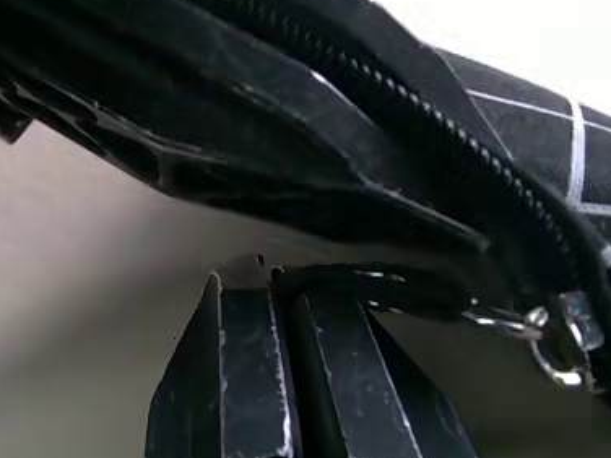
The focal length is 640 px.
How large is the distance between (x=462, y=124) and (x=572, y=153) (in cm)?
2.8

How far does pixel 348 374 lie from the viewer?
67mm

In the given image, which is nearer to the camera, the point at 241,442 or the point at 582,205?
the point at 241,442

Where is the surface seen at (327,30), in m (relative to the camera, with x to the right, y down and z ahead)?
(0.002, -0.024, 0.076)

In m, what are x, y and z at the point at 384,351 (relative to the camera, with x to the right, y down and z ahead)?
(0.008, 0.013, 0.072)

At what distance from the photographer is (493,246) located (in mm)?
72

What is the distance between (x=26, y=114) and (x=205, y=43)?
1.27 inches

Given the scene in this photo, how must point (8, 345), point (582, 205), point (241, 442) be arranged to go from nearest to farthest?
point (241, 442)
point (582, 205)
point (8, 345)

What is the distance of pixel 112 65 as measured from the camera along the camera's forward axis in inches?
2.96

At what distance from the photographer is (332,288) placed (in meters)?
0.079

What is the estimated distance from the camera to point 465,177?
70mm

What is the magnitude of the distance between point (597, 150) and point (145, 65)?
62 mm

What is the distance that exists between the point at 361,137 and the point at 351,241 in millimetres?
15

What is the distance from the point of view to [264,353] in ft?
0.223

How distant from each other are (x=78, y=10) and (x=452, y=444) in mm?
65

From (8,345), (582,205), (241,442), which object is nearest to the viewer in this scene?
(241,442)

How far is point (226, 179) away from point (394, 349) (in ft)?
0.092

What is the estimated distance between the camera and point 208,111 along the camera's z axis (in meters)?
0.074

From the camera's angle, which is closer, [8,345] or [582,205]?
[582,205]

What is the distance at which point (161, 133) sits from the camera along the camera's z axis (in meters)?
0.074

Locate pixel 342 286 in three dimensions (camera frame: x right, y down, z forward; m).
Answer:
(0.004, 0.007, 0.079)

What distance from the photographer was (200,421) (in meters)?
0.061
